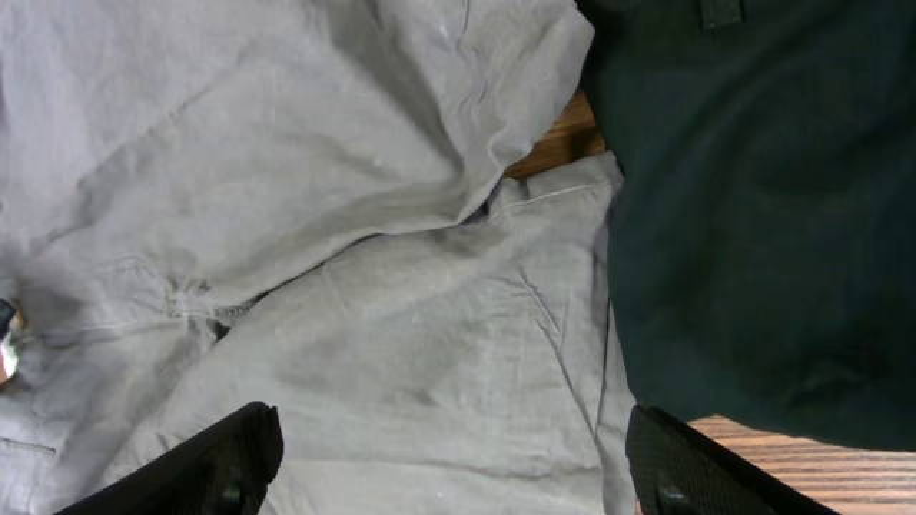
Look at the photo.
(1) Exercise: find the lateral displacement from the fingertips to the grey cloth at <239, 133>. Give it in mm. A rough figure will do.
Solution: 131 millimeters to the left.
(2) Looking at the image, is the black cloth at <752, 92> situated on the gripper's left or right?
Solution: Right.
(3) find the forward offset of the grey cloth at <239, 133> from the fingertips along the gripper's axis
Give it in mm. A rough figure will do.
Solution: 212 millimeters.
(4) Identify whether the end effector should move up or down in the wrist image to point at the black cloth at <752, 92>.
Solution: Up.
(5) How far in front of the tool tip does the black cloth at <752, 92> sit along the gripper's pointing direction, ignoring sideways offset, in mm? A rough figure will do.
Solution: 88 millimeters.
